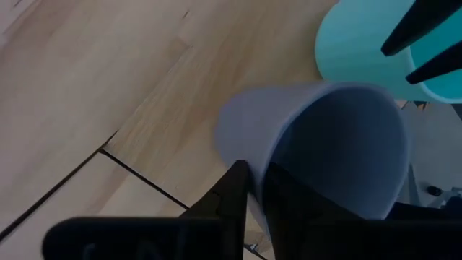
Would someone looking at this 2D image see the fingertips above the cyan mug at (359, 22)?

No.

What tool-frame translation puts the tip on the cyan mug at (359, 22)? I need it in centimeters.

Right: 7.7 centimeters, up: 7.2 centimeters and forward: 7.9 centimeters.

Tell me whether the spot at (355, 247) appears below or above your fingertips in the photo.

Below.

